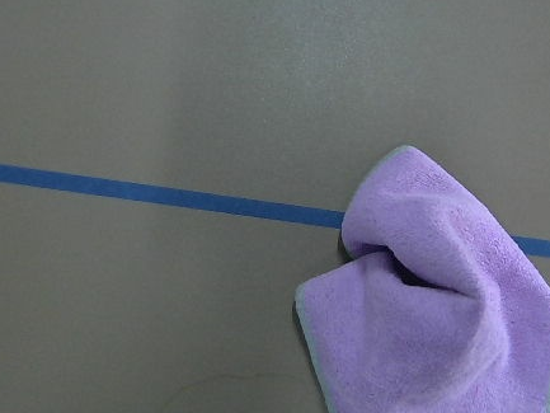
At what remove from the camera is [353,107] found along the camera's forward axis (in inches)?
13.81

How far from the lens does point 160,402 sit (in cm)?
32.6

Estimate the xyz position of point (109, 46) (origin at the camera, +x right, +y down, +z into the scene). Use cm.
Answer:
(-9.9, -9.6, 35.7)

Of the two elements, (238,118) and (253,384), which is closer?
(253,384)

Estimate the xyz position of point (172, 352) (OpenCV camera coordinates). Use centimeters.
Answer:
(-5.5, 7.9, 32.9)

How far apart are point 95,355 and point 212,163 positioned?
0.121 m

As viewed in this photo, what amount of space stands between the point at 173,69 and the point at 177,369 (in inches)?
6.77

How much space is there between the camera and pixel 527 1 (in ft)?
1.188

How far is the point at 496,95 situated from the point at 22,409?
32.1cm

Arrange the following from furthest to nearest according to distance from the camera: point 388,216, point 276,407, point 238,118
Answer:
point 238,118 → point 276,407 → point 388,216

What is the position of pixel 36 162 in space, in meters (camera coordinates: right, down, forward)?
(-0.135, -0.026, 0.346)

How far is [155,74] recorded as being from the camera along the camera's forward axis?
0.354 m

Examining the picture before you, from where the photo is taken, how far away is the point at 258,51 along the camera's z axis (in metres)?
0.357

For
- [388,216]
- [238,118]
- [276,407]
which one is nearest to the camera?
[388,216]

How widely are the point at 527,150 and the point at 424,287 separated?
0.133 metres

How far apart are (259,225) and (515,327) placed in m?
0.154

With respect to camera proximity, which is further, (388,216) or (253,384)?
(253,384)

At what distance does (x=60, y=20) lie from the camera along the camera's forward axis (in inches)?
14.16

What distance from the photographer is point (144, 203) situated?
342 mm

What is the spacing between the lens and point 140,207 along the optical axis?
342 mm

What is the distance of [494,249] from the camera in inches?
12.04

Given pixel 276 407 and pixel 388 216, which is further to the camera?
pixel 276 407

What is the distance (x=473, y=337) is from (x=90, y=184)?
0.729ft
